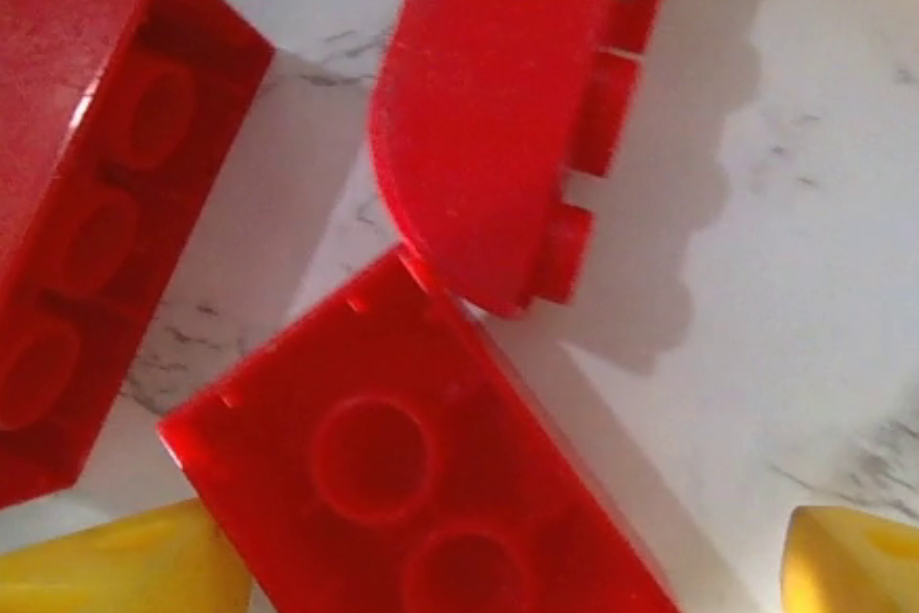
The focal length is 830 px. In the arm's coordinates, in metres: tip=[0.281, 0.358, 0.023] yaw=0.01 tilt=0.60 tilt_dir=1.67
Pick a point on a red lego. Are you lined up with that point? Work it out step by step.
Red lego: pixel (19, 210)
Going straight down, the gripper lands at: (516, 546)
Error right in the picture: about -0.046 m
Error up in the picture: about 0.034 m
Picture right, in the arm's axes = (cos(yaw), sin(yaw)) = (cos(0.01), sin(0.01)) = (1.000, 0.010)
Picture up, in the arm's axes = (-sin(yaw), cos(yaw)) = (-0.010, 1.000)
Move = error right * picture right + error up * picture up = -0.046 * (1.000, 0.010) + 0.034 * (-0.010, 1.000) = (-0.046, 0.034) m
Goal = tip + move = (0.281, 0.358) + (-0.046, 0.034) = (0.235, 0.392) m
Length of the move = sqrt((-0.046)^2 + 0.034^2) = 0.057 m
Lined up (within 0.02 m)? 0.057 >= 0.02, so no
